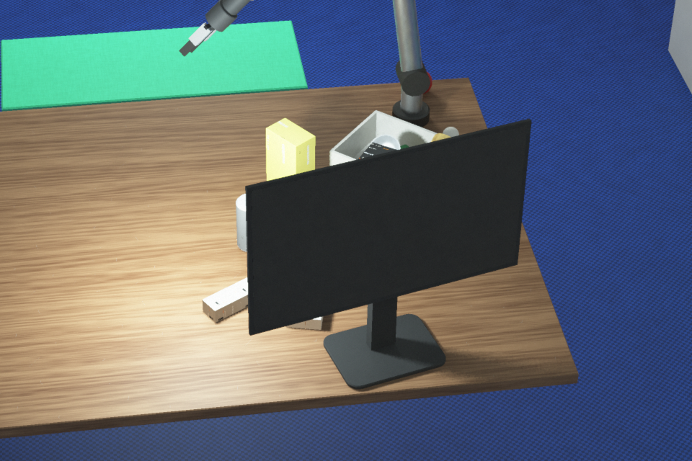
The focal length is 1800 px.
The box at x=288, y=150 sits 13.2ft from the camera.
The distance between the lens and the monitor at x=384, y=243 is 11.6ft.
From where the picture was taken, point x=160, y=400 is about 11.8ft away.
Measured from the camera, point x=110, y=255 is 13.0ft away.
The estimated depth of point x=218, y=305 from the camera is 12.4ft.
